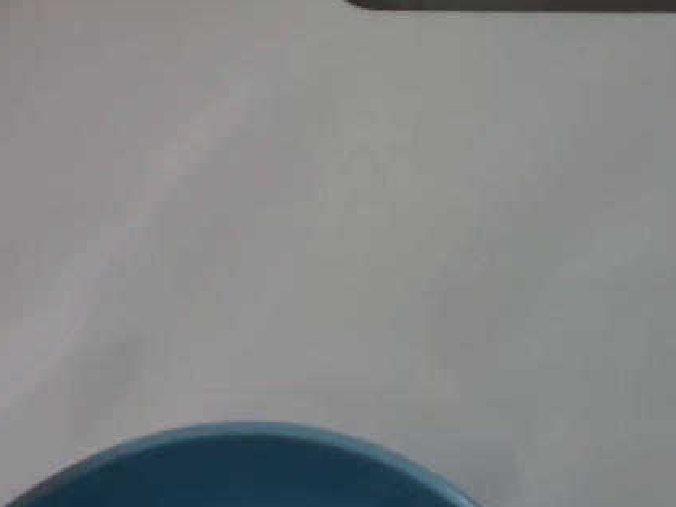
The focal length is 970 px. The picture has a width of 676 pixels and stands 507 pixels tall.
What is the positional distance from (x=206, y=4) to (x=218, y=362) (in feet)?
0.875

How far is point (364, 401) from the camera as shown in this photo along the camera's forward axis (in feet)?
1.099

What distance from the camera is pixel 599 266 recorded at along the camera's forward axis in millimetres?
347

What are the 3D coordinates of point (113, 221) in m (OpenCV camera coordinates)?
(-0.101, -0.014, 0.445)

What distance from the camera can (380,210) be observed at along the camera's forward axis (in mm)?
400

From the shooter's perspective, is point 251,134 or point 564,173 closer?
point 564,173

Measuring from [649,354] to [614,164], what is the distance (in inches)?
3.69

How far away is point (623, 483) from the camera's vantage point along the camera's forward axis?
28.7 cm

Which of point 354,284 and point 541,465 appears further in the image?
point 354,284

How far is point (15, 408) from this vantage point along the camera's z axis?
1.250ft

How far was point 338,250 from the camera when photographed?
1.281 feet

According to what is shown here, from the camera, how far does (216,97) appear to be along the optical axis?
0.490 meters

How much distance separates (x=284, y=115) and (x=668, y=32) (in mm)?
175

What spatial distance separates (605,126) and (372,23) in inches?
5.94

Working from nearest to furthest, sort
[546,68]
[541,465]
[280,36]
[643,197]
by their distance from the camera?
1. [541,465]
2. [643,197]
3. [546,68]
4. [280,36]

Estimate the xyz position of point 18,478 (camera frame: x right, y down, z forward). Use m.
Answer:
(-0.115, 0.081, 0.354)

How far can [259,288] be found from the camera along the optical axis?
388 millimetres

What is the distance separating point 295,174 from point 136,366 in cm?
11.2

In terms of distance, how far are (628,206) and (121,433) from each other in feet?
0.673

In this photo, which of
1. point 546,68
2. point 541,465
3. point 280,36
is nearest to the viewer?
point 541,465

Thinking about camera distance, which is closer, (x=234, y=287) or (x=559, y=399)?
(x=559, y=399)

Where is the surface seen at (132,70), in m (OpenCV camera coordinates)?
(-0.109, -0.097, 0.531)

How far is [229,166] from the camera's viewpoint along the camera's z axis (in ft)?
1.471
